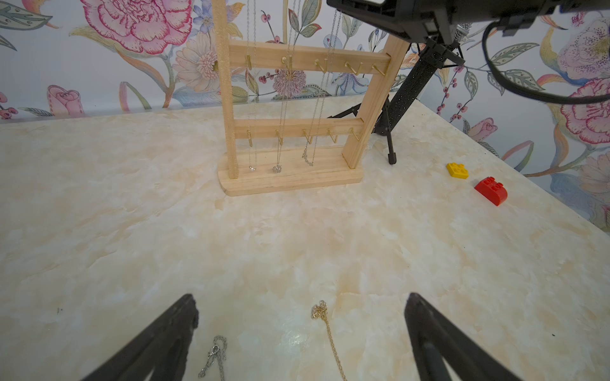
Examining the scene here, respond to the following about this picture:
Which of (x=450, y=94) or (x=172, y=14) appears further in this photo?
(x=450, y=94)

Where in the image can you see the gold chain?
[328,329]

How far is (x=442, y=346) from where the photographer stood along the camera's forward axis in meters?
0.07

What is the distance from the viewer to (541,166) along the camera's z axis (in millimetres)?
516

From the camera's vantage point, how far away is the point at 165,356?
0.08 m

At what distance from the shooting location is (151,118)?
413 millimetres

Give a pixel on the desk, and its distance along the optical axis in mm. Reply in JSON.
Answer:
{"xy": [264, 251], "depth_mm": 275}

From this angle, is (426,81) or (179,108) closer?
(426,81)

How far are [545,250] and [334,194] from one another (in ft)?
1.16

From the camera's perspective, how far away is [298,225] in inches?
12.15

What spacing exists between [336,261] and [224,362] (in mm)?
155

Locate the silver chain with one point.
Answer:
(216, 352)

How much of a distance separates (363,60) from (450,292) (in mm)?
300

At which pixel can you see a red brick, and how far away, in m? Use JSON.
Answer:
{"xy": [491, 190], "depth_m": 0.403}

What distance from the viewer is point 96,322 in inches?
7.99

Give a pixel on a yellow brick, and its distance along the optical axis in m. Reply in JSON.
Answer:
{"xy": [457, 170], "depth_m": 0.433}

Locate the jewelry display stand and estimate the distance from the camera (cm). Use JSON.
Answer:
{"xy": [290, 181], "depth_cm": 34.7}

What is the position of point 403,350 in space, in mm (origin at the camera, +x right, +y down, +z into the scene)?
(107, 164, 226)

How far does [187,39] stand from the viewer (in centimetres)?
40.9

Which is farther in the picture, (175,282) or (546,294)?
(546,294)

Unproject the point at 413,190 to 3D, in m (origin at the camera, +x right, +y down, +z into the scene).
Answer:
(0.204, 0.009, 0.394)

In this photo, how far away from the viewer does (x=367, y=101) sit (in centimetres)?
32.5

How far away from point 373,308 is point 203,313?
188 mm
